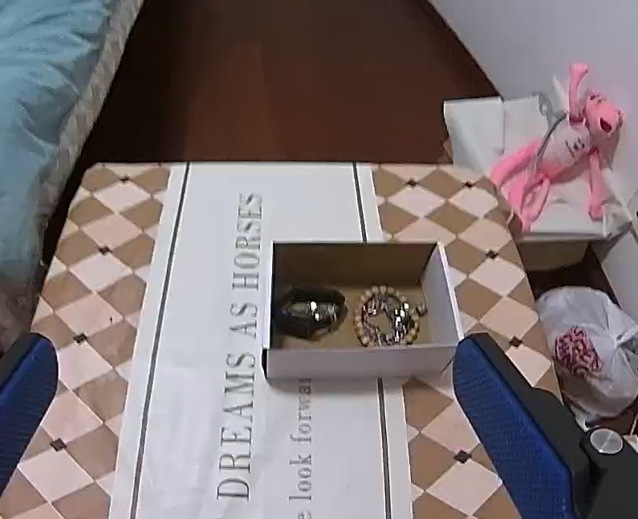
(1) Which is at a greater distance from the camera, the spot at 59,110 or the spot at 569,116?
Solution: spot at 569,116
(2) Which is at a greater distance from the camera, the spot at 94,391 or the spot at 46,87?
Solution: spot at 46,87
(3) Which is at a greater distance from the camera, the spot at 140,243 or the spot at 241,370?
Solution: spot at 140,243
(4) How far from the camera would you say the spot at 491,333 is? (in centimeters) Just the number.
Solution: 52.2
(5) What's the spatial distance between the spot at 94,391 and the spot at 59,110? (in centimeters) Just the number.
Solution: 42.0
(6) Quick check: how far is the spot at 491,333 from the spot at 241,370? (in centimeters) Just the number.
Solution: 27.2
